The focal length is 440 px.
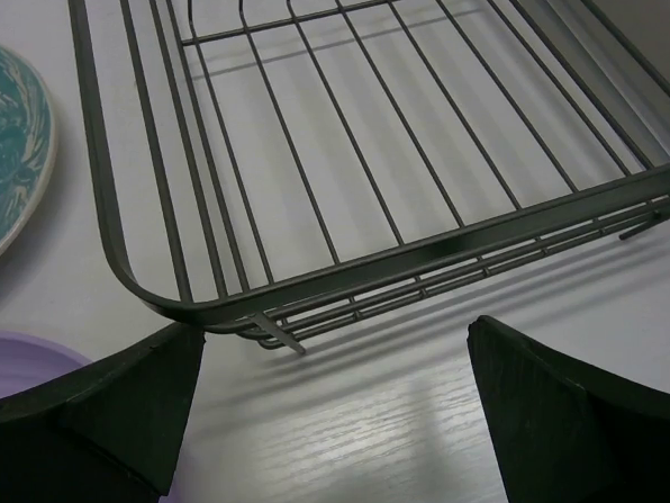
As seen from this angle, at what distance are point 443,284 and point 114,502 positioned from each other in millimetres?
149

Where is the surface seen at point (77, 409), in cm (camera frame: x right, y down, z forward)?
(-4.6, 2.8, 7.8)

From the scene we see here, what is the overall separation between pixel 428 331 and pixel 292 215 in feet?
0.286

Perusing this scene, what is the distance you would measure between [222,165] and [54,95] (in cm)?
12.2

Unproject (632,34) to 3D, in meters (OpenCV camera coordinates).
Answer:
(0.201, -0.147, 0.295)

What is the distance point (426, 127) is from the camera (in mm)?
250

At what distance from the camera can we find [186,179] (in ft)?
0.778

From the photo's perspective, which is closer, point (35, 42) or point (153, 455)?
point (153, 455)

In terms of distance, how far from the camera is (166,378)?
0.117 meters

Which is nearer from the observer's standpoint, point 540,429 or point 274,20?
point 540,429

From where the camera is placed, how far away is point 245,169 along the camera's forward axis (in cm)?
23.6

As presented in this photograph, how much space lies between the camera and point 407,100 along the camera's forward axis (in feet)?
0.850

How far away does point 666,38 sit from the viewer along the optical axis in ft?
0.924

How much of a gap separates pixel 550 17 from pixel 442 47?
0.085 meters

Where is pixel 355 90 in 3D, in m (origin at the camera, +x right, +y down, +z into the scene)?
(0.012, -0.095, 0.263)

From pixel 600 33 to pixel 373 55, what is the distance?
0.154m

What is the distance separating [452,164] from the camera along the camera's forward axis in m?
0.237

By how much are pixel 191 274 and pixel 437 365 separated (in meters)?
0.121

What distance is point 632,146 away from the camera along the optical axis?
24.1 centimetres

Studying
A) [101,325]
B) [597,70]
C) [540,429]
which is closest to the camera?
[540,429]

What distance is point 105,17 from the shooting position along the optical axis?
30.1cm

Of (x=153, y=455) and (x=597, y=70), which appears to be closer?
(x=153, y=455)

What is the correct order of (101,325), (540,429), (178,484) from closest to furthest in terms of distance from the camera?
(540,429) < (178,484) < (101,325)
